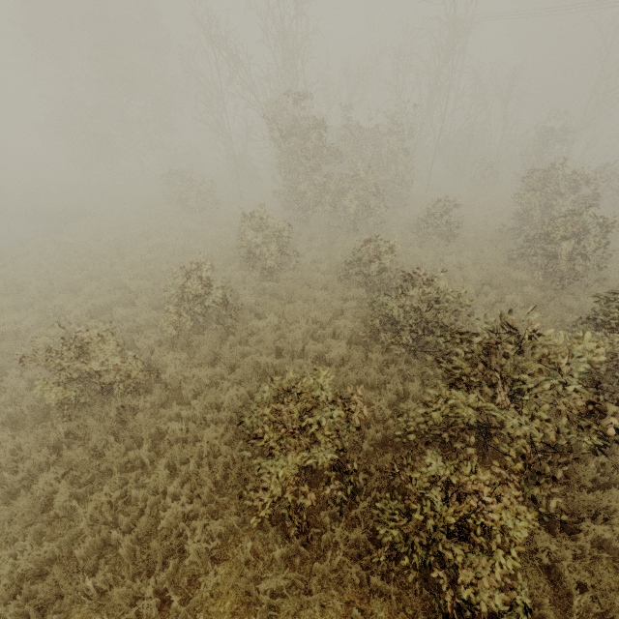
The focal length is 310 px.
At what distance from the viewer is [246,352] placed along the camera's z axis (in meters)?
8.66

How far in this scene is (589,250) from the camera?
10.3m

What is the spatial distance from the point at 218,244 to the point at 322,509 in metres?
12.5

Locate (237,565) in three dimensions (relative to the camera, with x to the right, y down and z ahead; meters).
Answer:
(-1.10, 3.90, 4.72)

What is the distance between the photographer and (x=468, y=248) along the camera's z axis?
13.9 metres

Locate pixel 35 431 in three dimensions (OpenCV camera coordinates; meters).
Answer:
(-5.56, 2.48, 6.28)

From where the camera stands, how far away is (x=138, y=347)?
8.40 m

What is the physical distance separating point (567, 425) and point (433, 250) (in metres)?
10.7

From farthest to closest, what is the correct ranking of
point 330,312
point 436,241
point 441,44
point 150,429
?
point 441,44
point 436,241
point 330,312
point 150,429

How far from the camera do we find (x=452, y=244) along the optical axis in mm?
14406

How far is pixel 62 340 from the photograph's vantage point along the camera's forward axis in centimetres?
645

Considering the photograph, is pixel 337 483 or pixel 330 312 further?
pixel 330 312

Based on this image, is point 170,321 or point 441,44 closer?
point 170,321

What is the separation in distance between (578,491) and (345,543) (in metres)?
3.94

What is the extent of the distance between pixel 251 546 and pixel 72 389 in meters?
4.87

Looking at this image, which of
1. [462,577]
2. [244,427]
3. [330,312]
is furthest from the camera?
[330,312]

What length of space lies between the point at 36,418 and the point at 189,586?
5.22 metres

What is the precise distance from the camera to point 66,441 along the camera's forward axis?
19.0 feet

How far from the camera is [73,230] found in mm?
16328

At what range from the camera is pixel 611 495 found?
200 inches

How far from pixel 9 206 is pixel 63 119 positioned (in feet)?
29.1

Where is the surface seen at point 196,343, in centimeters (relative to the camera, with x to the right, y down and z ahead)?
(-322, 98, 885)

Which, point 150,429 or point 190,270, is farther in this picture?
point 190,270
